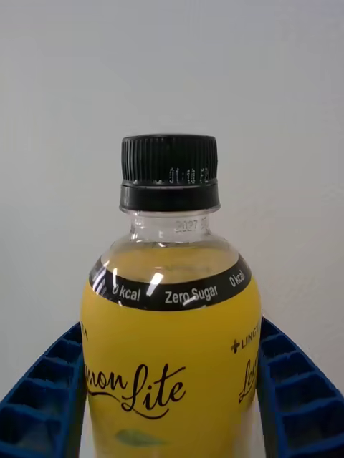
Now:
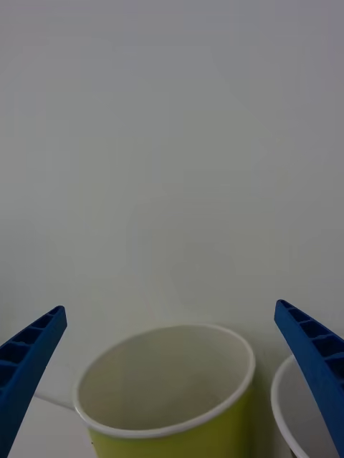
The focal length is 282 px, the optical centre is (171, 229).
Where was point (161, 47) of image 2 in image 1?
out of view
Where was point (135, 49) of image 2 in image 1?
out of view
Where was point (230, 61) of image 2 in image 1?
out of view
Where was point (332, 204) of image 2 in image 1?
out of view
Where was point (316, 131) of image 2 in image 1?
out of view
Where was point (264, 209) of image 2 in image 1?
out of view
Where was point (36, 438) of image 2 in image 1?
out of view
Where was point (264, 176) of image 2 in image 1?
out of view
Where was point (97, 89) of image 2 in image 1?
out of view
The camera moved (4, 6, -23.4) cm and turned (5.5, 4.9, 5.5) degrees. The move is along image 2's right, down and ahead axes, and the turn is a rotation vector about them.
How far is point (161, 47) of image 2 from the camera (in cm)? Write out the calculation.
In image 1: out of view, so can't triangulate
Depth by eye ~ 36.7 cm
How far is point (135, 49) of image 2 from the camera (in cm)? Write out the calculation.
In image 1: out of view, so can't triangulate
Depth by eye ~ 38.6 cm
